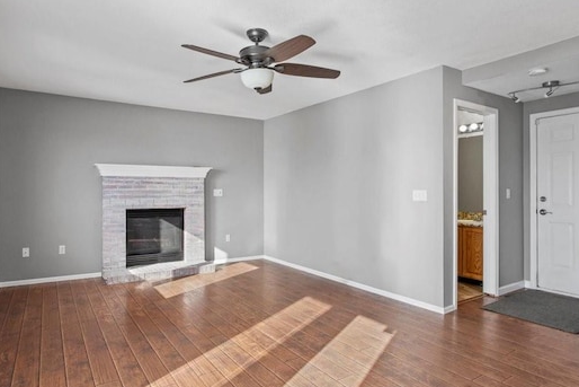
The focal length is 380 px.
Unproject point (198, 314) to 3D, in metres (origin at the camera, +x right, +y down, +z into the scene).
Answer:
(-0.90, 1.19, 3.78)

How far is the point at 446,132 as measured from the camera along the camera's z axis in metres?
3.92

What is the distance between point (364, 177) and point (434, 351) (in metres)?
2.22

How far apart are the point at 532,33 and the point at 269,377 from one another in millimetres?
3297

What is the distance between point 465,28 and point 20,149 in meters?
5.10

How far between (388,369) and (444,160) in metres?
2.13

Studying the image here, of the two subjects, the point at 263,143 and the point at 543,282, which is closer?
the point at 543,282

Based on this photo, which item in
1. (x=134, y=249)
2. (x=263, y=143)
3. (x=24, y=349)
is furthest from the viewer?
(x=263, y=143)

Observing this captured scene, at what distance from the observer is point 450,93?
13.0 feet

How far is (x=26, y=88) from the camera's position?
4.54 meters

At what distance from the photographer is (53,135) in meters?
4.82

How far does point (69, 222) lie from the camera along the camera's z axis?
4.94 meters

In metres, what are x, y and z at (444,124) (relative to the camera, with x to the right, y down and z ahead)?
(1.55, -0.69, 3.89)

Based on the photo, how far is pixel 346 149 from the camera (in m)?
5.02

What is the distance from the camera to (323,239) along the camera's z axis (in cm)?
540

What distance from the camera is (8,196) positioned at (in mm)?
4559

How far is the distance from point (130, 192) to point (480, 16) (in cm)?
456

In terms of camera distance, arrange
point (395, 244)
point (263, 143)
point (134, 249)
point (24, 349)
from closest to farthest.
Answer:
point (24, 349)
point (395, 244)
point (134, 249)
point (263, 143)

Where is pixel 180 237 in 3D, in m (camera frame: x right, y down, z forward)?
(-1.67, 0.67, 5.76)

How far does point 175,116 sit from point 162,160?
72cm

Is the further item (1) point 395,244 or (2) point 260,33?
(1) point 395,244

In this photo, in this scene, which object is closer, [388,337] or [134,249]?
[388,337]

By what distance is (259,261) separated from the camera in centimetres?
644
